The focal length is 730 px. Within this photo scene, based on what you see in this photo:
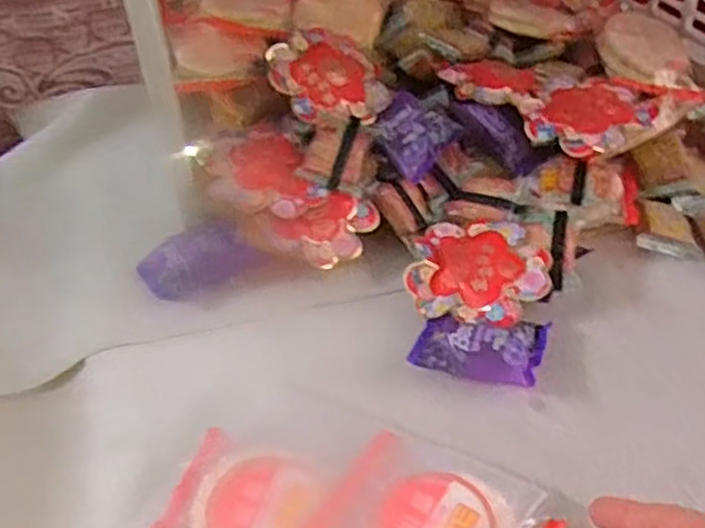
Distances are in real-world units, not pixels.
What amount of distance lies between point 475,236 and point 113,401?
0.893 ft

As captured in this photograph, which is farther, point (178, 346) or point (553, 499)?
point (178, 346)

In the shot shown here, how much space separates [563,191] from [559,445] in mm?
192

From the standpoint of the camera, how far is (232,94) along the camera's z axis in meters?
0.601

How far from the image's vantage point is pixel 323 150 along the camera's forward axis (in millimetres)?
553

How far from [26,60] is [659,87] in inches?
23.37

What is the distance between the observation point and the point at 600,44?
62.7cm

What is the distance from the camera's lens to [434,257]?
1.713 ft

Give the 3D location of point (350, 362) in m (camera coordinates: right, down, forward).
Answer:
(-0.002, 0.063, 0.473)

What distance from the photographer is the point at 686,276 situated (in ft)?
1.729

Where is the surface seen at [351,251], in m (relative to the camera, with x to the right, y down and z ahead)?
(-0.001, -0.009, 0.536)

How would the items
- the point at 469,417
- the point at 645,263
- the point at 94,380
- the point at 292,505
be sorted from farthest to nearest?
1. the point at 645,263
2. the point at 94,380
3. the point at 469,417
4. the point at 292,505

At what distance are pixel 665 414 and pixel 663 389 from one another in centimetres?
1.9

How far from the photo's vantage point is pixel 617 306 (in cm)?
51.0

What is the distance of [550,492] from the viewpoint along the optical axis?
0.400 meters

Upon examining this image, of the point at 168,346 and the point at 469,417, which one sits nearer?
the point at 469,417

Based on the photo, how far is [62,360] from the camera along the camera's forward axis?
510mm

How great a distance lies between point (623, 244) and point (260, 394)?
296mm

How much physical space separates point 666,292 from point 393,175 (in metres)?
0.214

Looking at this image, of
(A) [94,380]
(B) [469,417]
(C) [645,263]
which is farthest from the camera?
(C) [645,263]

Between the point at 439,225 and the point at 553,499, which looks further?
the point at 439,225

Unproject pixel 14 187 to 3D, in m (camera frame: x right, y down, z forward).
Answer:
(-0.305, -0.069, 0.662)

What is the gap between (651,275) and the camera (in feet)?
1.741
